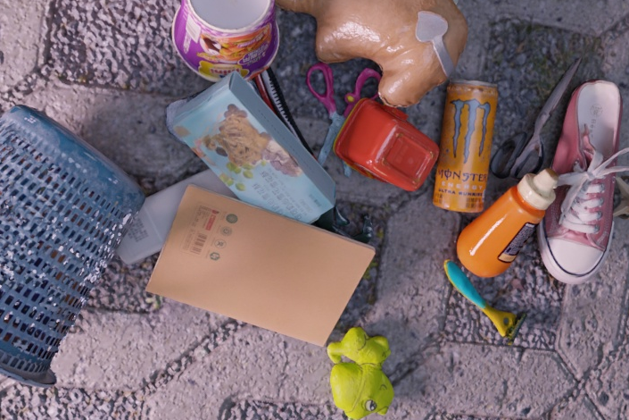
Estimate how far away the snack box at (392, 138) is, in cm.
87.7
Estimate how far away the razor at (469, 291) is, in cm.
95.5
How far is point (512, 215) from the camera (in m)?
0.873
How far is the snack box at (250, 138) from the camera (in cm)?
84.0
